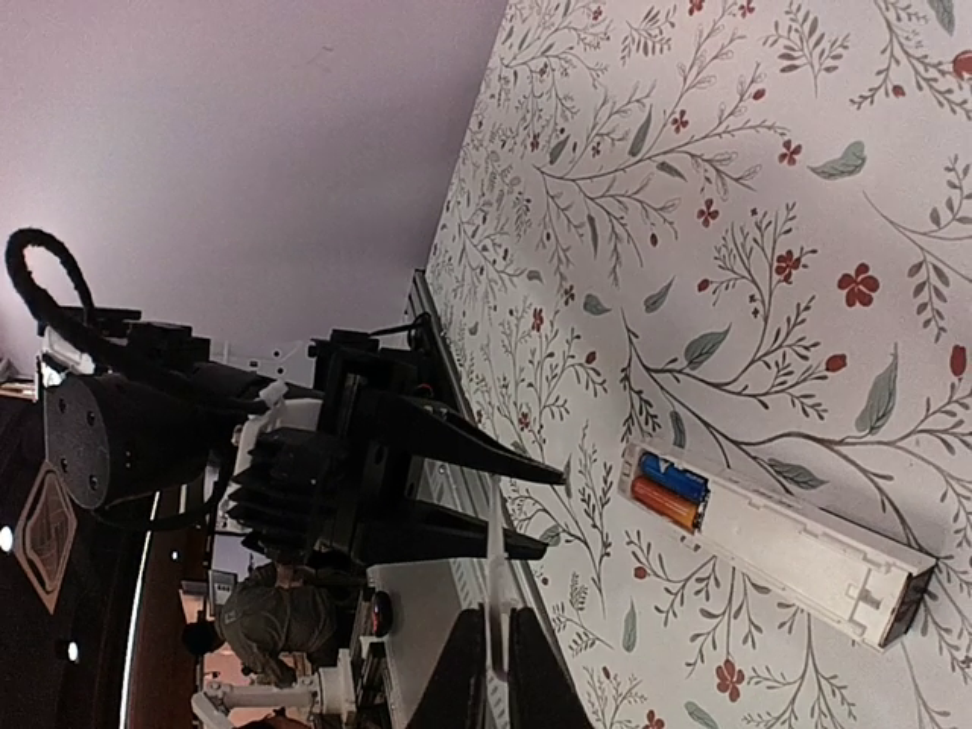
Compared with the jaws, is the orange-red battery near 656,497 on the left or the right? Right!
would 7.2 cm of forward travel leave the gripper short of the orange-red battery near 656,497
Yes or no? Yes.
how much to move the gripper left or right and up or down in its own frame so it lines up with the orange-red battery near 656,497 7.3 cm to the right; 5.6 cm down.
